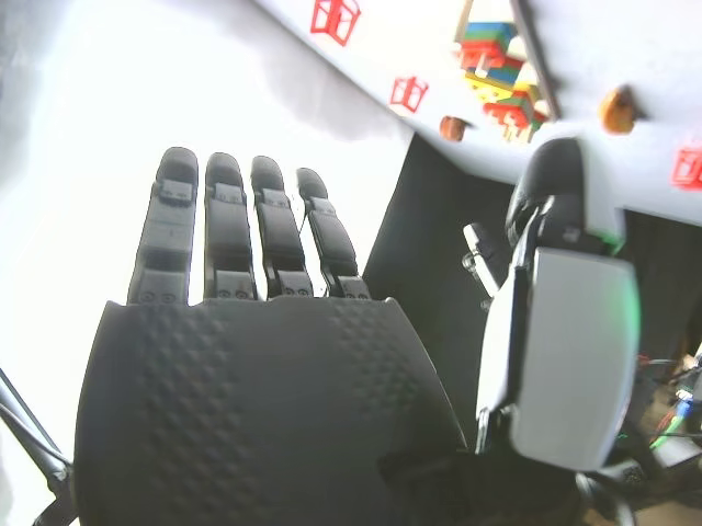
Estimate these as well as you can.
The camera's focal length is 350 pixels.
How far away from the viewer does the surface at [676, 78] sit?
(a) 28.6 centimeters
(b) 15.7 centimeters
(a) 28.6 centimeters
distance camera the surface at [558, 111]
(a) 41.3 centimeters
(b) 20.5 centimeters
(a) 41.3 centimeters
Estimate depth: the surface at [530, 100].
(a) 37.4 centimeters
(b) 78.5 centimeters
(a) 37.4 centimeters
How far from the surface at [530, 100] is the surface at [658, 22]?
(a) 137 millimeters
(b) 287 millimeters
(a) 137 millimeters
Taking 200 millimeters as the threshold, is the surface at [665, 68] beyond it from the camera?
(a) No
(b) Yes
(b) Yes
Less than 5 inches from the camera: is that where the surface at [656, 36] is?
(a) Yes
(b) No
(b) No
